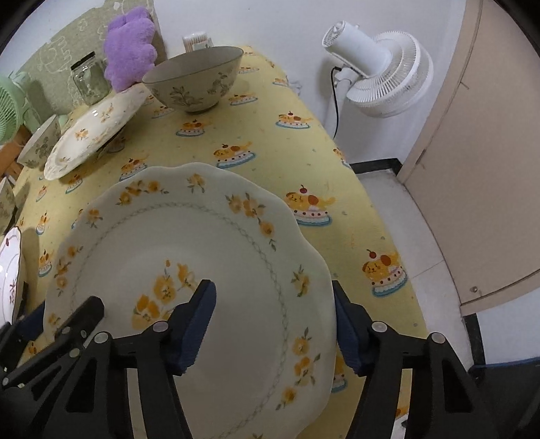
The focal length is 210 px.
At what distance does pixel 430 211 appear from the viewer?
912 mm

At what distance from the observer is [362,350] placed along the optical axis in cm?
6.5

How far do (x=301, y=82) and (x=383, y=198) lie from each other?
75.9 centimetres

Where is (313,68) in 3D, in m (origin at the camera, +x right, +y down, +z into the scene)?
(0.135, -0.476, 0.545)

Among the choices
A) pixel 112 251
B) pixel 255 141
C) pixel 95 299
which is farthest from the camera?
pixel 255 141

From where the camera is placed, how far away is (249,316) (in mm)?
115

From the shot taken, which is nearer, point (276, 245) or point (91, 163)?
point (276, 245)

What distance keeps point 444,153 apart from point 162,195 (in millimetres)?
1103

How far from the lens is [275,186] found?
17.4cm

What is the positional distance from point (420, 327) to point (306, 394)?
0.098 metres

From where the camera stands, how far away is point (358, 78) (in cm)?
43.5

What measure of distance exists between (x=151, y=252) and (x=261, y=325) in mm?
94

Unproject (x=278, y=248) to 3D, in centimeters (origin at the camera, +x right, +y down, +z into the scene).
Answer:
(0.5, 1.6, 11.8)

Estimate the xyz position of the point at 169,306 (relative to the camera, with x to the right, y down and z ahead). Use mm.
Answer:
(-66, 56, 122)

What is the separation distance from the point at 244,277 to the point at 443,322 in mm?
1117

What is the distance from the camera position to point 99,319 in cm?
10.6

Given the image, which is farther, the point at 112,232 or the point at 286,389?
the point at 112,232

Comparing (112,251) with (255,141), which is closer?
(112,251)

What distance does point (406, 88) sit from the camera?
0.331m

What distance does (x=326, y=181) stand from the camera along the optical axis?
176 millimetres

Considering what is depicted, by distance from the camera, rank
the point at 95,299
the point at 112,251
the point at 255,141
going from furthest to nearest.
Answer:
the point at 255,141
the point at 112,251
the point at 95,299

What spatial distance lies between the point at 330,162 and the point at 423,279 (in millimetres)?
991

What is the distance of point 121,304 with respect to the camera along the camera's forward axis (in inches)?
4.73
